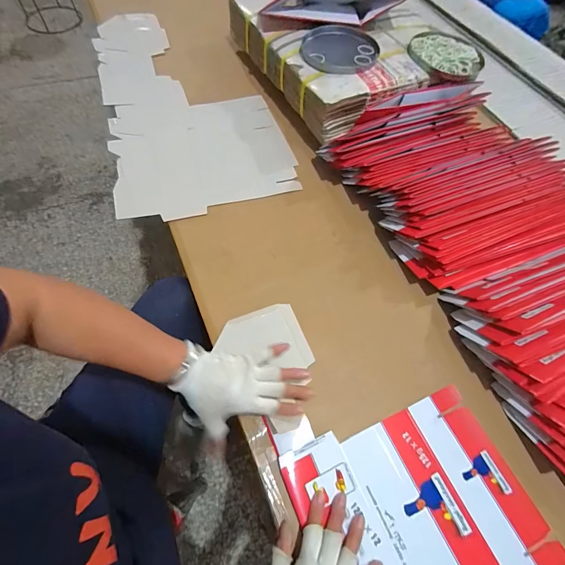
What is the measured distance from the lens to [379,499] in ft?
1.36

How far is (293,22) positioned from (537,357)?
840 millimetres

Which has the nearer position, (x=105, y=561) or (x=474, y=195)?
(x=105, y=561)

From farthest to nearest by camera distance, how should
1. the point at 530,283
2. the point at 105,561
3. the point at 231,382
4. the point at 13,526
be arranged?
the point at 530,283
the point at 231,382
the point at 105,561
the point at 13,526

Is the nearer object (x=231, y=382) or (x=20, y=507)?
(x=20, y=507)

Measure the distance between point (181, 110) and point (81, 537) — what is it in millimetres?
819

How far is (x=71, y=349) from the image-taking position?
1.099 ft

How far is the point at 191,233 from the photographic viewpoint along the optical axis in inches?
23.58

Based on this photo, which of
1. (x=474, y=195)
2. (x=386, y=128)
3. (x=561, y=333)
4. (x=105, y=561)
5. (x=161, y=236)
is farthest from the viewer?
(x=161, y=236)

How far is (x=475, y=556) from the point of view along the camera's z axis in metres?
0.39

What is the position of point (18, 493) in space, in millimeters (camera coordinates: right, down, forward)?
(-160, 128, 193)

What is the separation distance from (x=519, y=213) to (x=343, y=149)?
33.8cm

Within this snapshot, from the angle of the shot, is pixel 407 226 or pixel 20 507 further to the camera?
pixel 407 226

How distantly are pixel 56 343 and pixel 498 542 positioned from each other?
0.57 metres

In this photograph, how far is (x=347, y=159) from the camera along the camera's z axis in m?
0.63

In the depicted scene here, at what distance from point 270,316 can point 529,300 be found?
1.304 feet

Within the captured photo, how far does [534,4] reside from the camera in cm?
158.8

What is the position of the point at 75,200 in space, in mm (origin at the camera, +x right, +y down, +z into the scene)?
(-999, -397, 1535)

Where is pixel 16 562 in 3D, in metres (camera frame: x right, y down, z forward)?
(-0.148, 0.155, 0.177)

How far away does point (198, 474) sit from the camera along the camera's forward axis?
1.01 meters

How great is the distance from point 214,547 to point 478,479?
34.04 inches

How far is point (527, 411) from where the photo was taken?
1.487 feet

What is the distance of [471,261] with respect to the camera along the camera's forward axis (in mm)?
548
